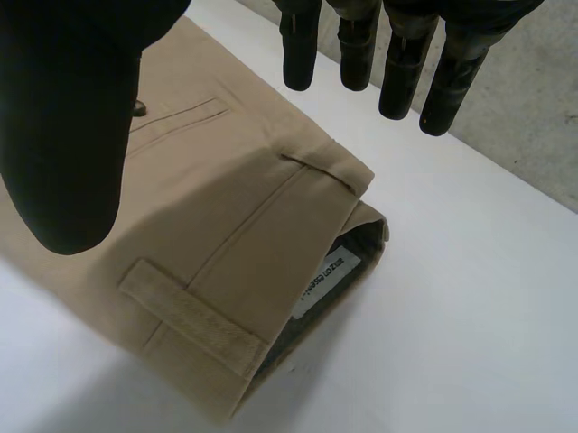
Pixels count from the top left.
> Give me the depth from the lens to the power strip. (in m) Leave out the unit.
no power strip in view
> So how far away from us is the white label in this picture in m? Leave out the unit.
0.207
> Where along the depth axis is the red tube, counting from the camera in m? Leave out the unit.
red tube not found
